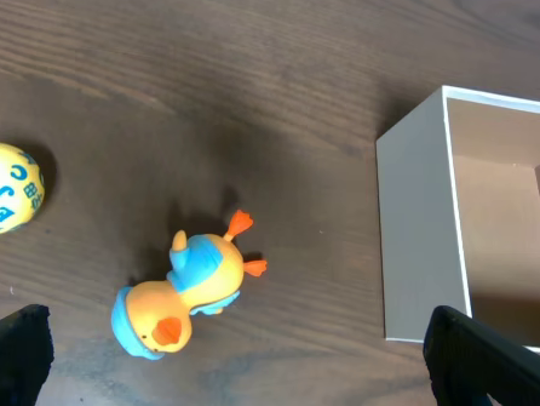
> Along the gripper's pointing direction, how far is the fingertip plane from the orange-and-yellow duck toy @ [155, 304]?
12.9 centimetres.
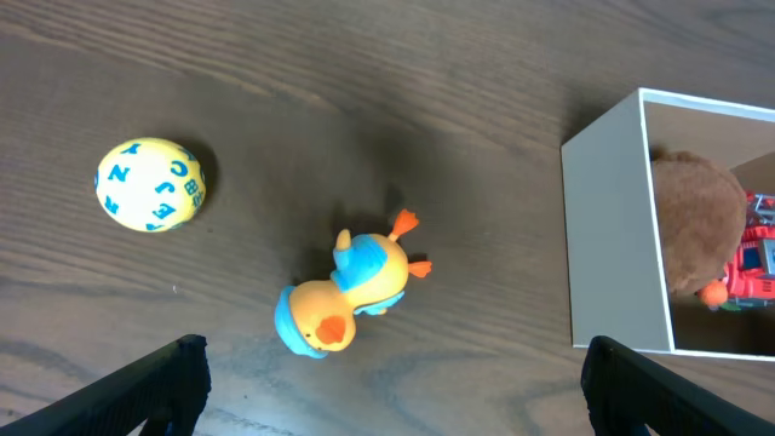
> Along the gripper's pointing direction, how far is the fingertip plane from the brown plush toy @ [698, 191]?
20.1 centimetres.
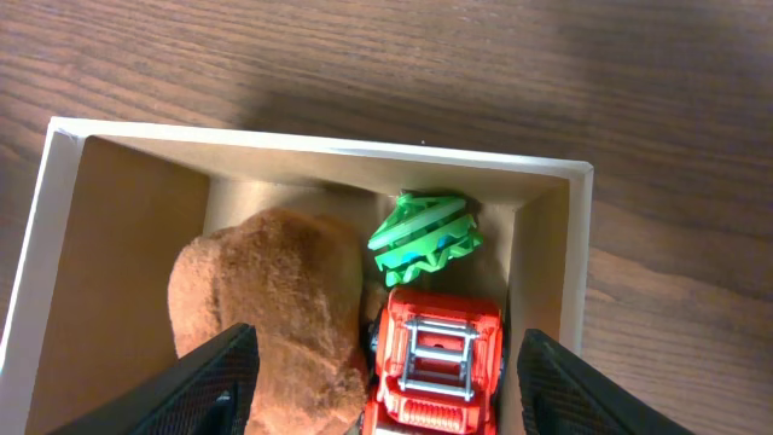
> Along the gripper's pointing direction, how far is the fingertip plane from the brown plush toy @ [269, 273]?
5.0 centimetres.
